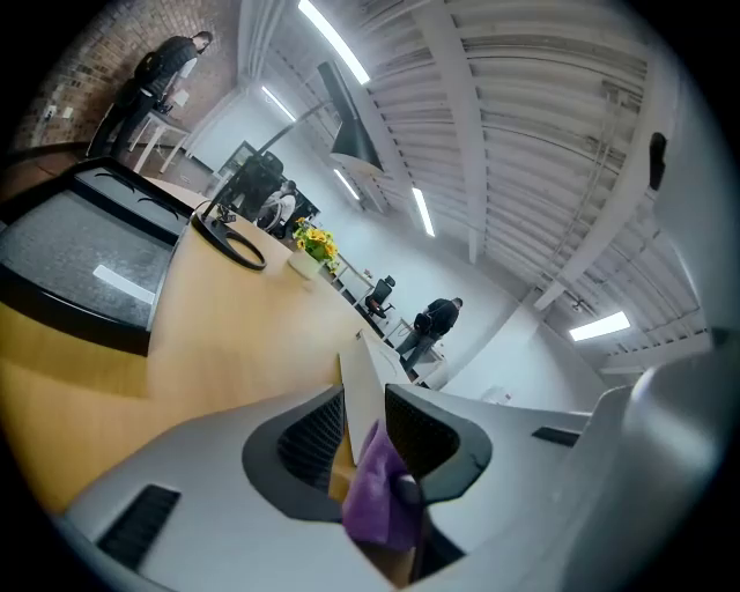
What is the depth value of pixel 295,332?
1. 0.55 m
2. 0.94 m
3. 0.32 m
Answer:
3
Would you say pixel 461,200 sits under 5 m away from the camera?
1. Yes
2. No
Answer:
1
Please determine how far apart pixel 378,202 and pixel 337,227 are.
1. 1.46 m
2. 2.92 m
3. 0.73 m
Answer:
1
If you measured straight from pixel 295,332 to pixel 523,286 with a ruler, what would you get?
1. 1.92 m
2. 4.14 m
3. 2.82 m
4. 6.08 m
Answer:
2
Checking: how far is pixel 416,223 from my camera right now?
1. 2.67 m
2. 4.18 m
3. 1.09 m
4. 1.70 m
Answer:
2
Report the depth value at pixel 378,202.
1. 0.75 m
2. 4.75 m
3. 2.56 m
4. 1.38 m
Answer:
2
